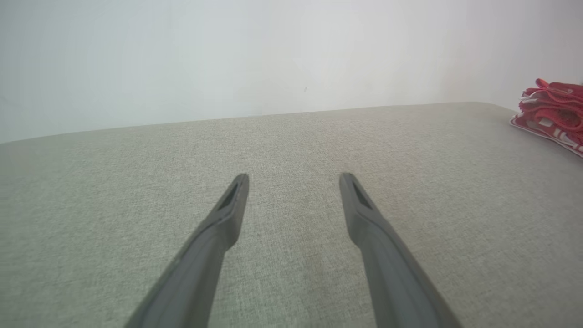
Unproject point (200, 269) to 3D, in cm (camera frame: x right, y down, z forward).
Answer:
(-2.7, 2.8, 6.3)

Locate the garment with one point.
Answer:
[553,109]

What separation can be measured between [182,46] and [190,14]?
59 mm

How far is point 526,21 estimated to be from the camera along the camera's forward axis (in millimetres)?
608

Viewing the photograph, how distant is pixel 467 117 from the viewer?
37.7cm

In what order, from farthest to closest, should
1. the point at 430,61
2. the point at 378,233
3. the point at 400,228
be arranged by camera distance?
1. the point at 430,61
2. the point at 400,228
3. the point at 378,233

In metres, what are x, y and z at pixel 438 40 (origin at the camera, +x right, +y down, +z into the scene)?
(0.393, -0.359, 0.568)

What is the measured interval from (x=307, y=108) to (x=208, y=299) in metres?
0.55

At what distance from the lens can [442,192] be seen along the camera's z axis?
208mm

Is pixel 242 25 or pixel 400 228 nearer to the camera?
pixel 400 228

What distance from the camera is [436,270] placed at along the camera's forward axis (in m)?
0.15

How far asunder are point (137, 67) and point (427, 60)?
2.308ft

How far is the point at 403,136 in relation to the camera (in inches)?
11.82

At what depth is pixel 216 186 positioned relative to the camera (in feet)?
0.65

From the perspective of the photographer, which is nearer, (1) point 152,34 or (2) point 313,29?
(1) point 152,34

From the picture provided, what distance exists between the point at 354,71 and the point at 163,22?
0.43 meters

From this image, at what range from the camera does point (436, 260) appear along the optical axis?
15.3 cm

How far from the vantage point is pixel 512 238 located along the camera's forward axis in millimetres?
171
